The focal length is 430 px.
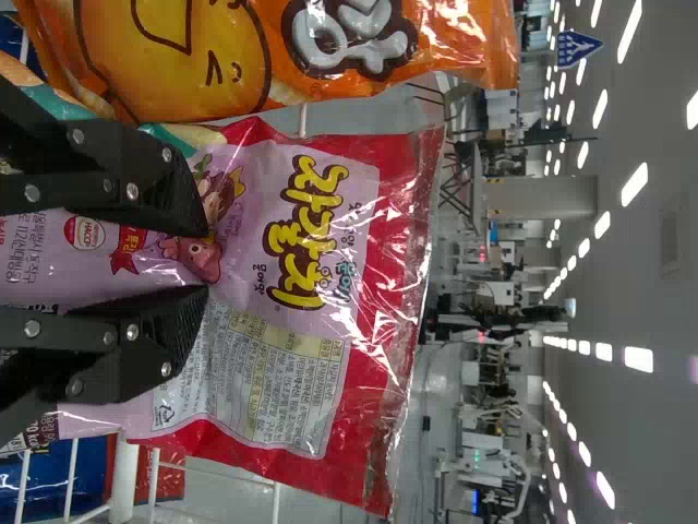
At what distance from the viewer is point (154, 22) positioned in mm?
172

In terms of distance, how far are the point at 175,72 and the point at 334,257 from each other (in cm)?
11.4

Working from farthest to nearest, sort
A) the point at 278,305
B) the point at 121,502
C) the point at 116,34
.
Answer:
the point at 121,502 > the point at 116,34 > the point at 278,305

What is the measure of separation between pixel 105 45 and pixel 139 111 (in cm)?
2.8

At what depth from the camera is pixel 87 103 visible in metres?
0.191

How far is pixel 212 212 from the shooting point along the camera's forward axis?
0.147 m

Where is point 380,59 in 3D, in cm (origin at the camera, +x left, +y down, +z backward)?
(-1.1, -8.7, -18.5)

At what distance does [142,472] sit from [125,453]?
0.060 ft

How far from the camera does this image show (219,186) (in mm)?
147

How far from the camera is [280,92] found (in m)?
0.186

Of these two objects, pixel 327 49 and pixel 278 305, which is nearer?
pixel 278 305

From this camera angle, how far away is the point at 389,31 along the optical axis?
18.0 cm

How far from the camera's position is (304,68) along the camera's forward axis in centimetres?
18.2

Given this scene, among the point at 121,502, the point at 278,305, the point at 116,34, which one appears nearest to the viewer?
the point at 278,305

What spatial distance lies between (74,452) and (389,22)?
0.258m

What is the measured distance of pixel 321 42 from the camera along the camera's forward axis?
179mm

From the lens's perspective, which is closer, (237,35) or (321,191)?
(321,191)

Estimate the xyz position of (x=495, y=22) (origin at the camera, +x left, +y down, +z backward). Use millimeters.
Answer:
(-64, -108, -193)

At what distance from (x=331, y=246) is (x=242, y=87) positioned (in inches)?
3.74

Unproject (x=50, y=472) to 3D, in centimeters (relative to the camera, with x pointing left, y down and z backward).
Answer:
(15.7, 11.0, -22.0)

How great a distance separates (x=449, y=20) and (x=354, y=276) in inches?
4.94

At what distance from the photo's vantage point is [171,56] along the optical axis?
0.582ft
